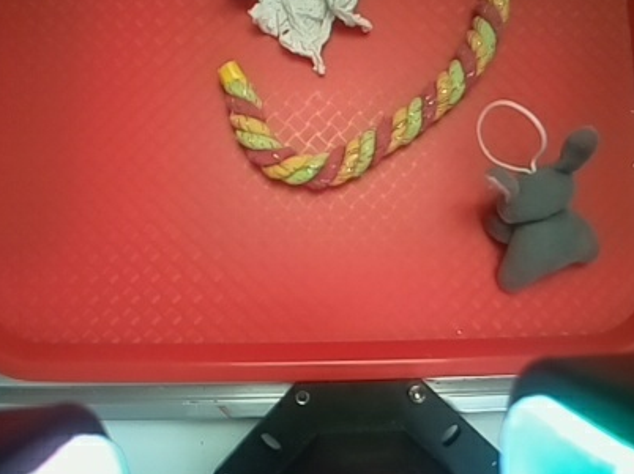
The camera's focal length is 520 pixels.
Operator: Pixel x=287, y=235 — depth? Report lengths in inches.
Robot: Pixel x=287, y=235 has a depth from the camera of 11.2 inches.
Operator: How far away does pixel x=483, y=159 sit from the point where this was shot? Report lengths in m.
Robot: From the lens, pixel x=483, y=159 is about 0.288 metres away.
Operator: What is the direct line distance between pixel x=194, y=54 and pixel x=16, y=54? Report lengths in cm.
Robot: The distance of pixel x=194, y=54 from pixel x=16, y=54 is about 10.4 centimetres.
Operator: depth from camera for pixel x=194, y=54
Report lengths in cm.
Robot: The z-distance from the camera to pixel x=194, y=54 is 29.0 centimetres.
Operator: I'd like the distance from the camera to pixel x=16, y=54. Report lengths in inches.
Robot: From where the picture was taken, pixel x=16, y=54 is about 11.4 inches away.
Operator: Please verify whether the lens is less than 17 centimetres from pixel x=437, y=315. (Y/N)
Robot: N
